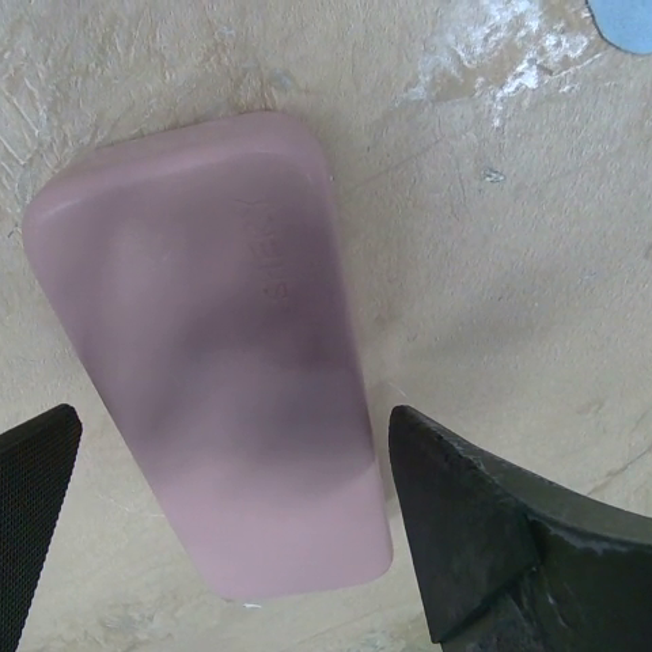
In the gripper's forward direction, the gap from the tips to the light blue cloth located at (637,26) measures 4.5 cm.
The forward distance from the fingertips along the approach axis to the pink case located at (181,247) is 0.8 cm.
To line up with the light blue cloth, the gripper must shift right.
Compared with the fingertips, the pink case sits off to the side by 0.9 cm left.
